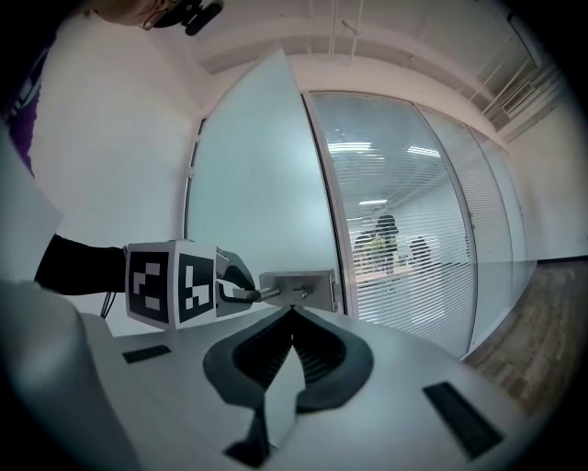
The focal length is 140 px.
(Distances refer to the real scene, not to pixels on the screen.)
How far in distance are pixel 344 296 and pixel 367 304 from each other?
0.14 meters

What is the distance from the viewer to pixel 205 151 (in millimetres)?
813

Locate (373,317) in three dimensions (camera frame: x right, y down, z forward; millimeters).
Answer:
(413, 425, 593)

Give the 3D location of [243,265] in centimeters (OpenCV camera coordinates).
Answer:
(-9.2, 5.6, 24.4)

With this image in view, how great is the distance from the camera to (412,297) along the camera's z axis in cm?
59.0

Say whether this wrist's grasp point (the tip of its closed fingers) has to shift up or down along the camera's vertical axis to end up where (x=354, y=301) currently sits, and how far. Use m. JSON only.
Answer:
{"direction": "down", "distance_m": 0.263}

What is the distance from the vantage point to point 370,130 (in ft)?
2.46

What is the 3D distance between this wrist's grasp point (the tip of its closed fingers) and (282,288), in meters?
0.17

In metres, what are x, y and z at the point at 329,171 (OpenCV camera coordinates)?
(0.199, -0.349, 0.708)

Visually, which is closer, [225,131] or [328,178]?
[328,178]

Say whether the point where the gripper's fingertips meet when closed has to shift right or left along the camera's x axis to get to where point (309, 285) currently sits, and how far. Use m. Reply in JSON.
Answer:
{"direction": "right", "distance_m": 0.035}

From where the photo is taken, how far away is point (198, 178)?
0.78 meters

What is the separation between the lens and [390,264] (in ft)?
2.06

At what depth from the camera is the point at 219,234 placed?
28.08 inches

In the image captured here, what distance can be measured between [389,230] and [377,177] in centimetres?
31.6

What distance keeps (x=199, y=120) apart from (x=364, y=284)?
171.0 cm

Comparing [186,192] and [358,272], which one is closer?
[358,272]

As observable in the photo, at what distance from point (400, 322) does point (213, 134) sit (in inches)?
68.54

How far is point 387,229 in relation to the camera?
655 mm

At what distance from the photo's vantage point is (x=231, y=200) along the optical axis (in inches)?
28.97

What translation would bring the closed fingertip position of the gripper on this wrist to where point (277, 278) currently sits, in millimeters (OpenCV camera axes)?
(-23, 33, 164)

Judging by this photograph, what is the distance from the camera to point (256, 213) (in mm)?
712

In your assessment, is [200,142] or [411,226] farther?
[200,142]

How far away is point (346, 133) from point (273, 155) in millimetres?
503

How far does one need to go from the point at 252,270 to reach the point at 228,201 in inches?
16.07
